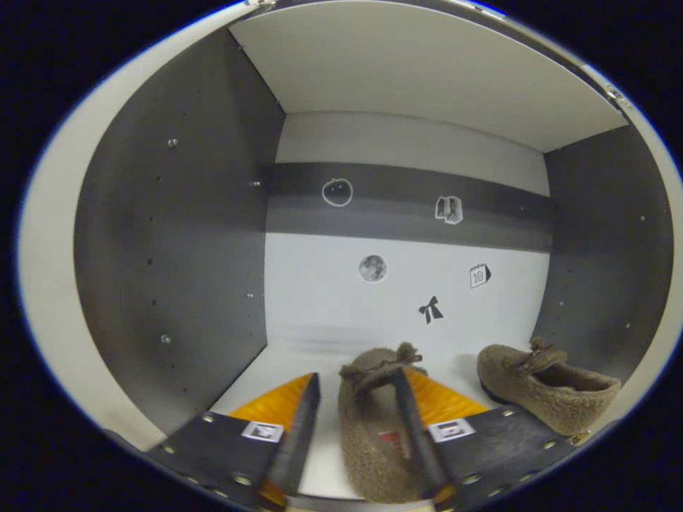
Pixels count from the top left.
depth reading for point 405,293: 13.4 in
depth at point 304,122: 13.0 in
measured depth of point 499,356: 8.1 in
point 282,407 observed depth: 3.6 in
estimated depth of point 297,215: 13.6 in
